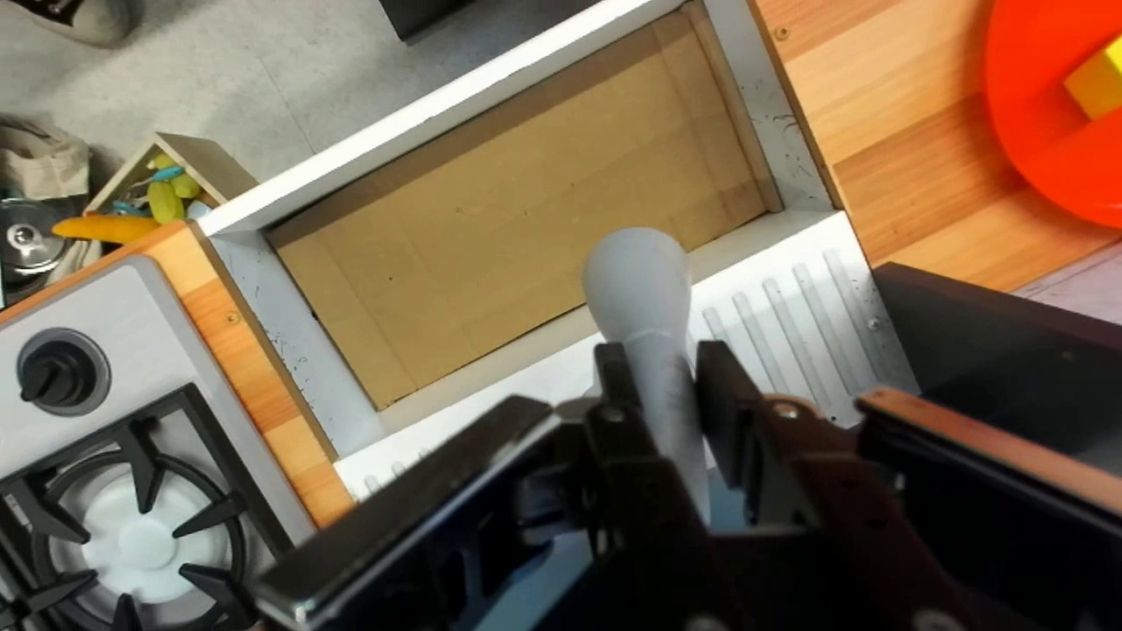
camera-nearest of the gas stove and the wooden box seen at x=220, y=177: the gas stove
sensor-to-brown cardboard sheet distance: 45.1 centimeters
